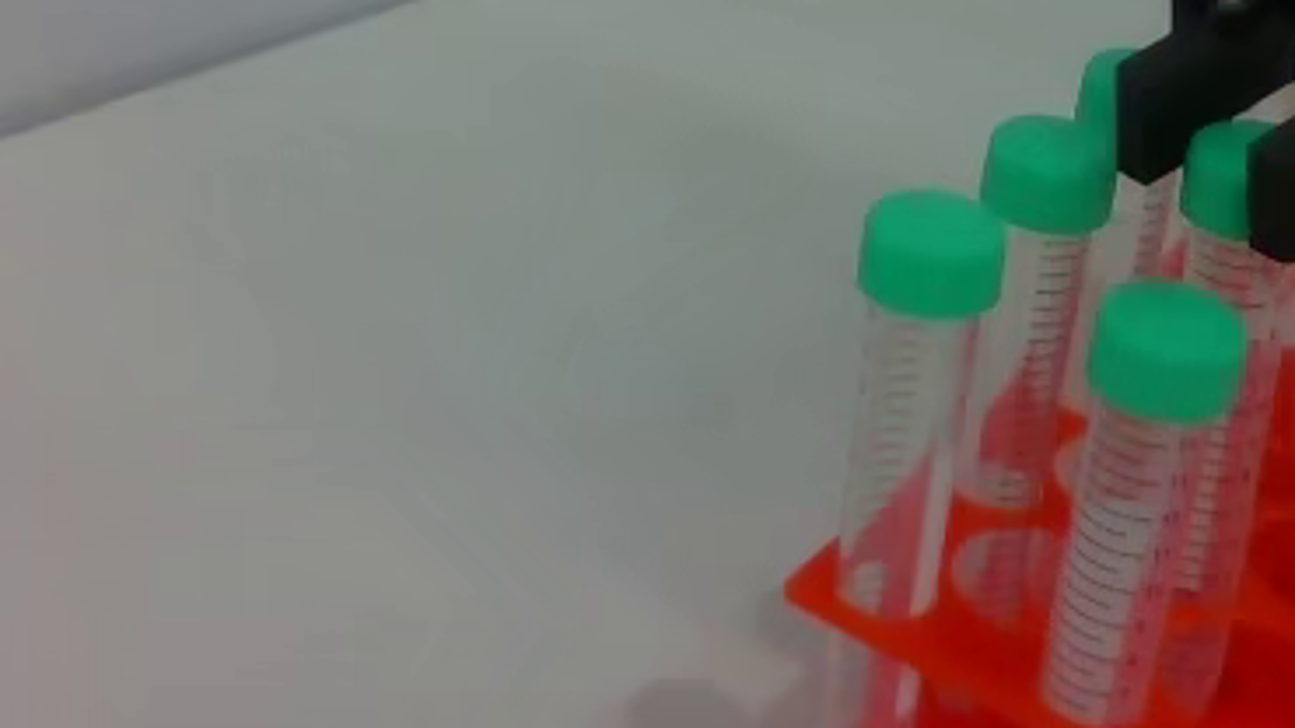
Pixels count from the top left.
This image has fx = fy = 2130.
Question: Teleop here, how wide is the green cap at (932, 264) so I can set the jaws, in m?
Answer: I'd put it at 0.020 m.

